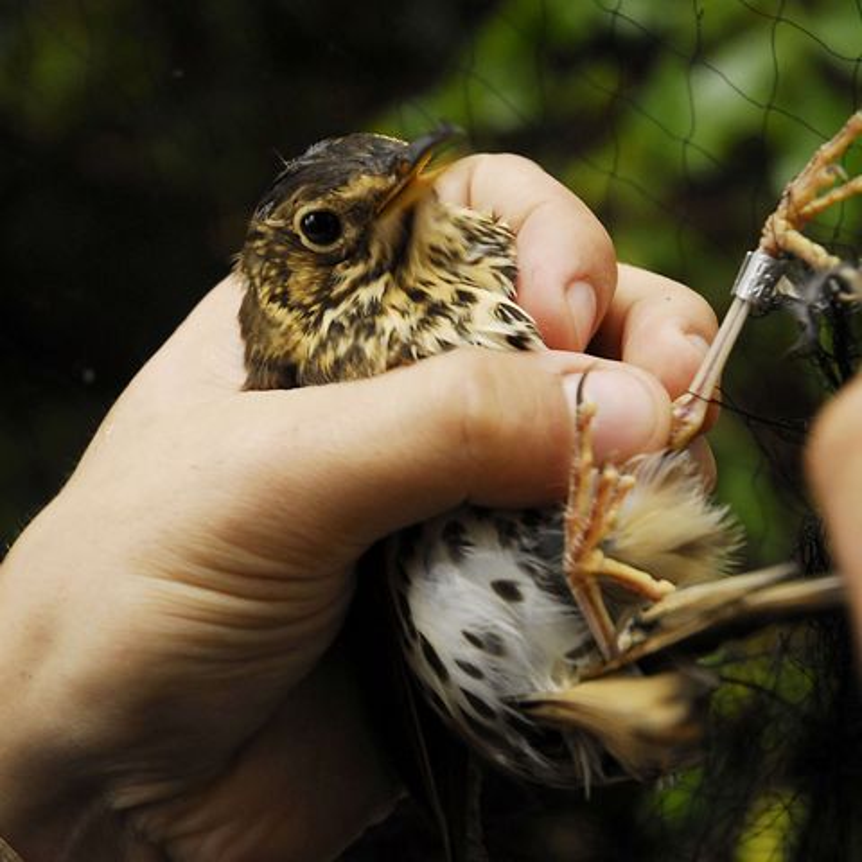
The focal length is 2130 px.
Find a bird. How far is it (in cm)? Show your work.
Position in the image: (473, 568)
Edges: (306, 153), (667, 767)
Apparent size = √((667 - 306)² + (767 - 153)²) = 712 px
Real size ≈ 11.0 cm
Depth = focal length × real size / apparent size = 2130 × 11.0 / 712 = 32.9 cm
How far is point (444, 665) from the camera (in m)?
0.33
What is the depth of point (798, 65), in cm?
38.4
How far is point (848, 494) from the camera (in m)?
0.22
